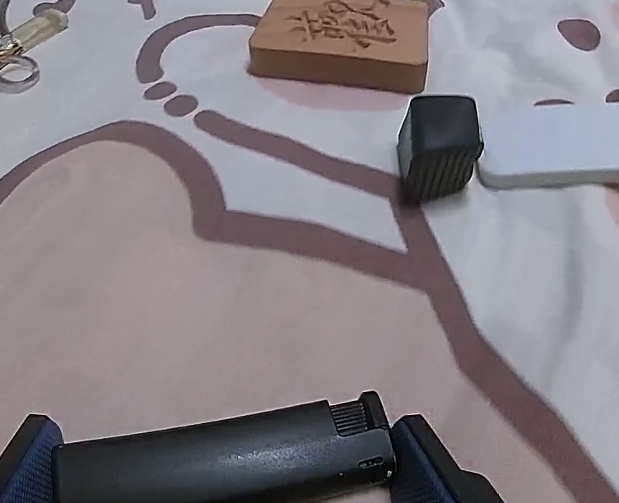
What is the distance between the camera and the spot at pixel [23, 376]?
11.6 cm

How far is the spot at pixel [350, 442] from me, looking through this camera?
10.4 cm

Ranking the spot at pixel [604, 63] and the spot at pixel [475, 397] by distance from the camera, which comes out farther?
the spot at pixel [604, 63]

How far is the spot at pixel [292, 193] from where the picture was taken?
16.0 cm

Distance, the spot at pixel [23, 376] to the spot at pixel [56, 447]?
3.0 cm

